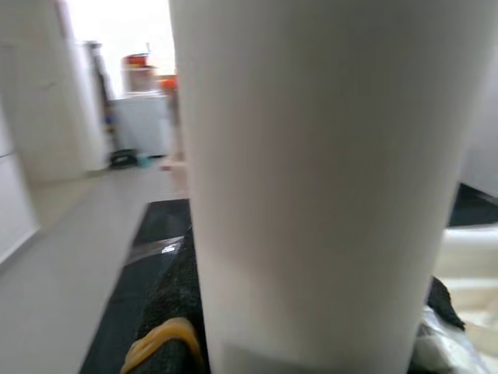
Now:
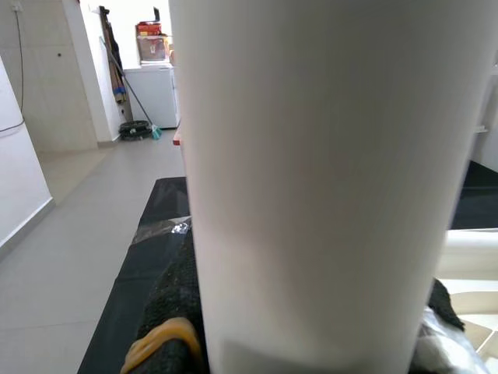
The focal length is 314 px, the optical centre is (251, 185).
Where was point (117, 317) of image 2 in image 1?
[109, 336]
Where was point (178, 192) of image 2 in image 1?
[168, 214]
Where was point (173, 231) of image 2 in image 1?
[164, 251]
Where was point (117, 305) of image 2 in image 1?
[109, 325]
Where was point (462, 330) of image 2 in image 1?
on the gripper
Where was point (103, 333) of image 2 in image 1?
[96, 352]
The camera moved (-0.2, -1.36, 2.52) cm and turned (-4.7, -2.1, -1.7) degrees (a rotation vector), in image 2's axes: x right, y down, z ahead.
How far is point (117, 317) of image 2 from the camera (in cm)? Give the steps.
Same point in image 1: (109, 336)
Lens distortion: small
With the camera's turn undone = (109, 336) rotated by (4.7, 2.1, 1.7) degrees = (123, 300)
Disparity in y = 300 - 317 = -17 px
Pixels from centre = 300 - 185 = 115 px
Depth = (focal length * move down - pixels from centre * move ahead) / disparity = (314 * (-1.36) - 115 * 2.52) / (-17) = (-427.04 - 289.8) / (-17) = -716.84 / (-17) = 42.2 cm
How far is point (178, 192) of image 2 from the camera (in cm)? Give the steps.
Same point in image 1: (168, 214)
Lens distortion: small
With the camera's turn undone = (168, 214) rotated by (4.7, 2.1, 1.7) degrees = (180, 186)
Disparity in y = 186 - 192 = -6 px, too small to triangulate
Estimated depth: about 74.2 cm
